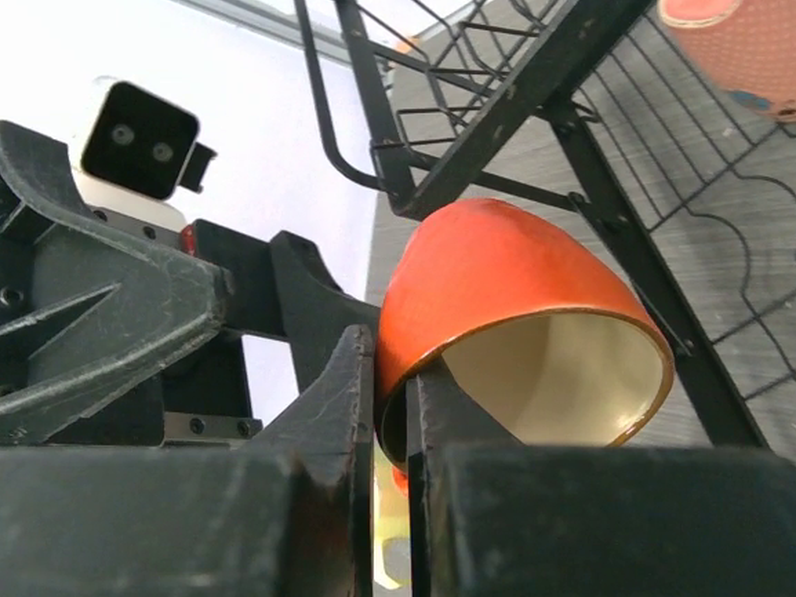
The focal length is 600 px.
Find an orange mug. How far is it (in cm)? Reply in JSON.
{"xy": [505, 301], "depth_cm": 11.2}
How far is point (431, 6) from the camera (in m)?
0.723
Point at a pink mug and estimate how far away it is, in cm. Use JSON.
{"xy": [781, 21], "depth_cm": 27.6}
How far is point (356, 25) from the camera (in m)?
0.347
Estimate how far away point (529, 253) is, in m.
0.127
